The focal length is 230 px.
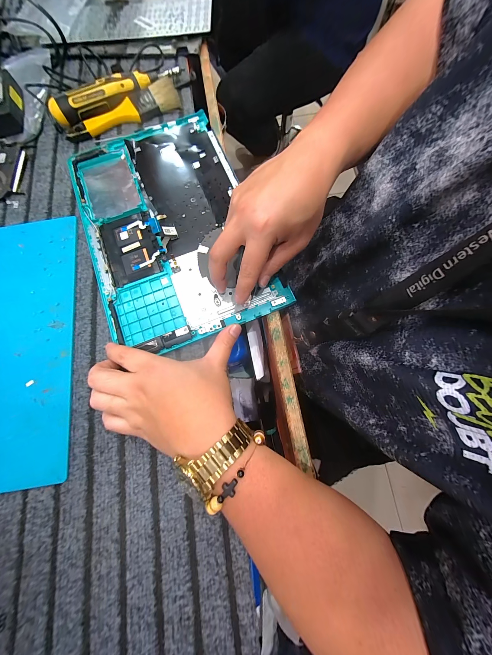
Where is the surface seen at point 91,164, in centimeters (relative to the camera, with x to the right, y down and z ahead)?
(-24.2, -25.6, 36.3)

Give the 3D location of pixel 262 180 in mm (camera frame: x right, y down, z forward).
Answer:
(16, -144, 228)

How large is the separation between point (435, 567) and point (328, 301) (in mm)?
255

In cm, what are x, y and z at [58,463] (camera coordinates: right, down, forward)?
(-20.8, 15.1, 25.8)

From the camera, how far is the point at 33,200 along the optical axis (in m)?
0.356

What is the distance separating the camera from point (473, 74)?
18.0cm

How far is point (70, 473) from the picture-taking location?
0.842 feet

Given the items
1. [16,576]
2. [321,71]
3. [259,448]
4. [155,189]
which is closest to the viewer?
[259,448]

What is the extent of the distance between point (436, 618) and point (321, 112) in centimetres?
42.8

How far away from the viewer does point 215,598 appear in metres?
0.226

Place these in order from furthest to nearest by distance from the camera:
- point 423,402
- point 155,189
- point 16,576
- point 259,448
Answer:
point 155,189 > point 16,576 > point 259,448 > point 423,402

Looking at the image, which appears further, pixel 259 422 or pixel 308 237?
pixel 259 422

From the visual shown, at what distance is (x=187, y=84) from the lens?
15.93 inches

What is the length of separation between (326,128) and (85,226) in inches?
13.19

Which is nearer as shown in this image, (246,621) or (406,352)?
(406,352)

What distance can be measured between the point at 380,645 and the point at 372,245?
12.19 inches

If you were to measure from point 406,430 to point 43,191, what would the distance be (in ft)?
1.851

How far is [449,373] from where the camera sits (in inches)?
6.39

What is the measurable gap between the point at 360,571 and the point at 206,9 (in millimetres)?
839

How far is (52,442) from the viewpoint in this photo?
26.4 cm

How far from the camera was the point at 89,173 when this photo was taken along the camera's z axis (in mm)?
362

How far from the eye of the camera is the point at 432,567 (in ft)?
0.575

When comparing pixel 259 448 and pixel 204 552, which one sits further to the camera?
pixel 204 552
